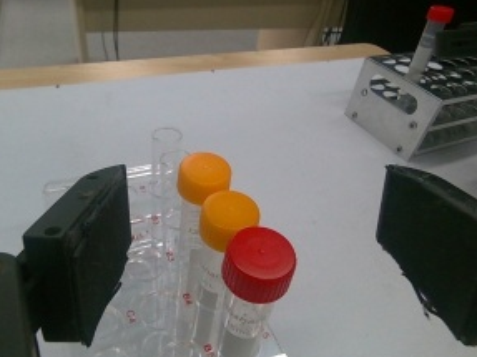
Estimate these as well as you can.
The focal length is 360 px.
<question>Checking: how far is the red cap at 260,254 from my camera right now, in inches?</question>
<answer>4.1</answer>
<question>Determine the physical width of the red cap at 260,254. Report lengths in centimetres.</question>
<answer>2.0</answer>
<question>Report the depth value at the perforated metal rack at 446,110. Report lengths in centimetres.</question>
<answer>35.4</answer>
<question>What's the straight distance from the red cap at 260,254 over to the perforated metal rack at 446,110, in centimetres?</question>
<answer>34.2</answer>
